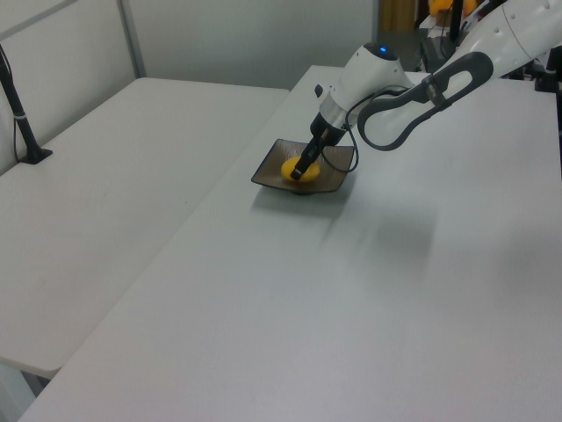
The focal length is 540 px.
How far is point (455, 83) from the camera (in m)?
0.923
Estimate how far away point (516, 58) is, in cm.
90.6
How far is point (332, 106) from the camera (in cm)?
110.5
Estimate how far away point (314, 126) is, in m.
1.162
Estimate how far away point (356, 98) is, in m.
1.074
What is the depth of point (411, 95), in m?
0.956
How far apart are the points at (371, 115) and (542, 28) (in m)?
0.309
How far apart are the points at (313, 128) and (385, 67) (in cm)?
21.5
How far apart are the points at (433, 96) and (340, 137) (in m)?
0.268
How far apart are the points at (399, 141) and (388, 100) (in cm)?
8.0
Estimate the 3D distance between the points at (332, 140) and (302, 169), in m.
0.095
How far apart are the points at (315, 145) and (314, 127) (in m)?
0.039
